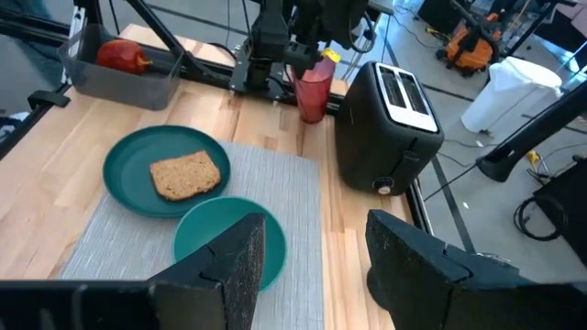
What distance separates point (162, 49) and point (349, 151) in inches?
19.60

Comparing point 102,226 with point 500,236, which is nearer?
point 102,226

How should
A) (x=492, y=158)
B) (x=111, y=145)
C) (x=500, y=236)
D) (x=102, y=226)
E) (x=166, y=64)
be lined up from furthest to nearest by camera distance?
(x=492, y=158), (x=500, y=236), (x=166, y=64), (x=111, y=145), (x=102, y=226)

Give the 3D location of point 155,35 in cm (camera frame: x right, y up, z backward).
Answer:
(-34.6, 34.1, -76.1)

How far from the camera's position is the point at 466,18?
3.372m

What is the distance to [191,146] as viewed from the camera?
55.4 cm

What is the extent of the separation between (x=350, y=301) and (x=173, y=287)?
481 millimetres

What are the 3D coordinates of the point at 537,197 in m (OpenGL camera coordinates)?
(1.725, -0.208, -2.059)

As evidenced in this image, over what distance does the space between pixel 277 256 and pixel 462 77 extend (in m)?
3.926

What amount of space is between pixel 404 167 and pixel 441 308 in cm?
50.6

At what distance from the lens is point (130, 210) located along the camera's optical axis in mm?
434

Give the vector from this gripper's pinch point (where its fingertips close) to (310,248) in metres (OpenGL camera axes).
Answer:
(0.024, -0.119, -0.395)

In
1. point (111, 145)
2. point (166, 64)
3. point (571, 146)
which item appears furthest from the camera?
point (571, 146)

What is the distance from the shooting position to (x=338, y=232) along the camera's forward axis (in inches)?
21.30

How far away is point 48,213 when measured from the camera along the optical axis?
42.2 cm

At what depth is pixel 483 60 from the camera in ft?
11.449

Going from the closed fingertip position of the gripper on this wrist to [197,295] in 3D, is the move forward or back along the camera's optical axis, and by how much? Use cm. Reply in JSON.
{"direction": "back", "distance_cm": 6.3}

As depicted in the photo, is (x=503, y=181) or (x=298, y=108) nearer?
(x=298, y=108)

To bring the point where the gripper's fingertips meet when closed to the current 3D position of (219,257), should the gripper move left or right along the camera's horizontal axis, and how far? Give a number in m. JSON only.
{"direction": "left", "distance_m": 0.027}

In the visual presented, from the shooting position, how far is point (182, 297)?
0.041 m

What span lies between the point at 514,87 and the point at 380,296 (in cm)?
268.6

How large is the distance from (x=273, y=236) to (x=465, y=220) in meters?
1.883

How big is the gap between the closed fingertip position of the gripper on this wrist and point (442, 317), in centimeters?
5.2

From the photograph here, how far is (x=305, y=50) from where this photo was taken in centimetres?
46.9

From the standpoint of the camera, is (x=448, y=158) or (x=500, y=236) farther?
(x=448, y=158)

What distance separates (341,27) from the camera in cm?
46.7

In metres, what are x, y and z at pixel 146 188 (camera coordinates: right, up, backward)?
(-0.234, -0.034, -0.483)
